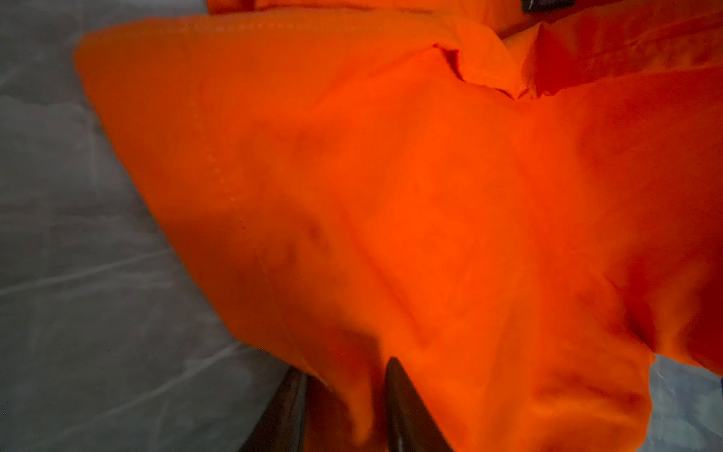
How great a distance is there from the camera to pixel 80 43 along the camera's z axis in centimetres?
6.7

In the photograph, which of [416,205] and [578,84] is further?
[578,84]

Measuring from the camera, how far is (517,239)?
0.151 meters

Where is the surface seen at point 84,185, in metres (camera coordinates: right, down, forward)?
(-0.078, -0.011, 0.067)

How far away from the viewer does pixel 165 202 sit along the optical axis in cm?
7.5

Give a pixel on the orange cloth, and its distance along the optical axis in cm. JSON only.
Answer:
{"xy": [391, 196], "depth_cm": 10.8}

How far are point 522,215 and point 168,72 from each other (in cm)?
17.8

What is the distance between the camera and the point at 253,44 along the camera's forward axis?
0.257 feet

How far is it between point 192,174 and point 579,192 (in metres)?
0.230

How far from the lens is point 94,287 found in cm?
6.7

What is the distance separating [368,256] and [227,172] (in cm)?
5.8

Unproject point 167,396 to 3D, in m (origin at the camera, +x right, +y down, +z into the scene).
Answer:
(-0.059, 0.049, 0.073)

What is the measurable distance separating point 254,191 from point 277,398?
0.201 ft

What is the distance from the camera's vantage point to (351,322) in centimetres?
9.0

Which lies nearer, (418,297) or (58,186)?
(58,186)

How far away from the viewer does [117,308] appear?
0.069m

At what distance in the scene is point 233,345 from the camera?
0.273 ft

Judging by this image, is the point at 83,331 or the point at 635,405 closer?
the point at 83,331
